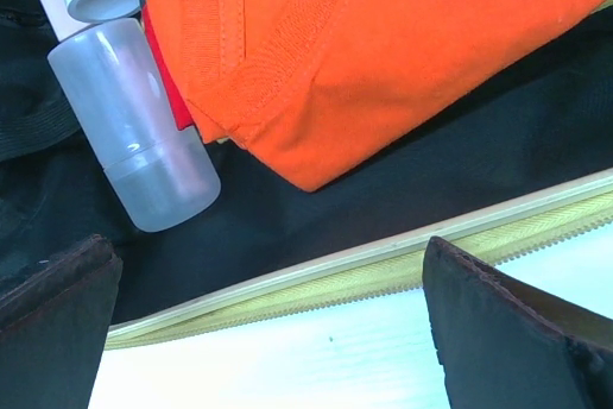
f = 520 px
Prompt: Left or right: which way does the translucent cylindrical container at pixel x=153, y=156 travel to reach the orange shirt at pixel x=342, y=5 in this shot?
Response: Right.

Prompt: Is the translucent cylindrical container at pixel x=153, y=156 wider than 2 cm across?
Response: Yes.

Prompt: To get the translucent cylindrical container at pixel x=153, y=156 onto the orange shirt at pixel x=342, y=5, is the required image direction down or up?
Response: Up.

